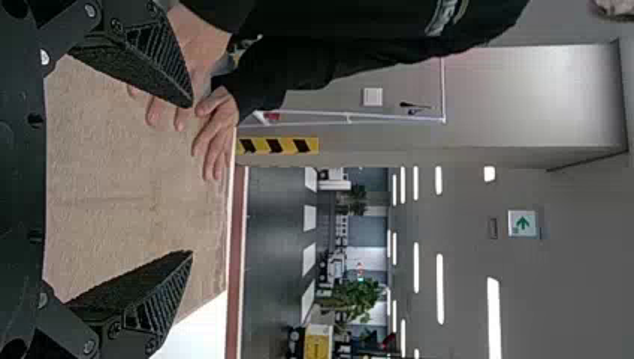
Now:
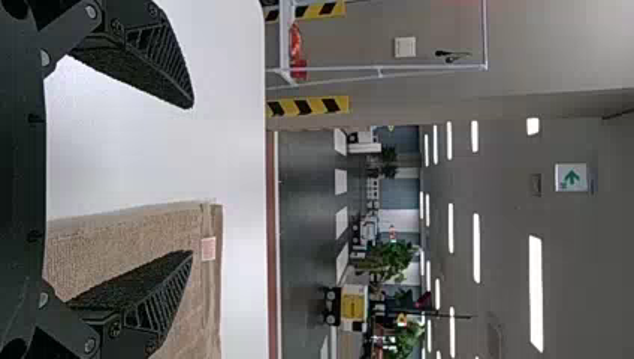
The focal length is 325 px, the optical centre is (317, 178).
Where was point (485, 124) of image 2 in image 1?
[447, 170]
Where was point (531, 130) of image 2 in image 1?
[488, 177]
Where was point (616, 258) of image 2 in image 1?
[563, 301]
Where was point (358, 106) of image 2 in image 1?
[327, 148]
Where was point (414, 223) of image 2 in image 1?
[382, 261]
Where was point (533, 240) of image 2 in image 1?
[491, 282]
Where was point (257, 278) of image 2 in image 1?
[215, 322]
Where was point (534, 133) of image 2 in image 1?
[490, 180]
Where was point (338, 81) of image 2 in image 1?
[309, 124]
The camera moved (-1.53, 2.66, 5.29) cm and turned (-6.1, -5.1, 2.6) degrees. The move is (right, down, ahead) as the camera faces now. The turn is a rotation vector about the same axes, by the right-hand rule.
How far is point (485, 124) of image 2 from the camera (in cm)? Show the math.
Same point in image 1: (447, 170)
Lens distortion: small
Without the rotation = (447, 170) rotated by (6.1, 5.1, -2.6) degrees = (482, 127)
Disparity in x = 482 − 485 = -3 px, too small to triangulate
Depth by eye ≈ 544.1 cm
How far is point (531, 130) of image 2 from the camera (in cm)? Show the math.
Same point in image 1: (488, 177)
Lens distortion: small
Without the rotation = (488, 177) rotated by (6.1, 5.1, -2.6) degrees = (527, 132)
Disparity in x = 527 − 531 = -4 px, too small to triangulate
Depth by eye ≈ 364.2 cm
